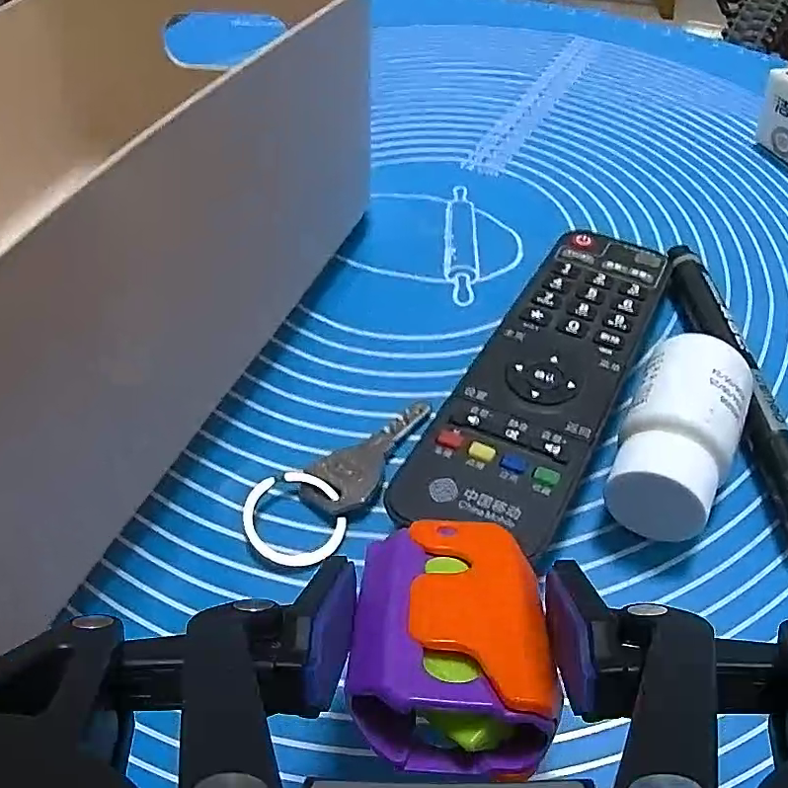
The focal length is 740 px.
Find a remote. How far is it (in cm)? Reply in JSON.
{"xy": [509, 448], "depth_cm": 21.8}
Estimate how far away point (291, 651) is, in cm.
9.6
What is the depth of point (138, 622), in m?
0.20
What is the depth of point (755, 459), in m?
0.24
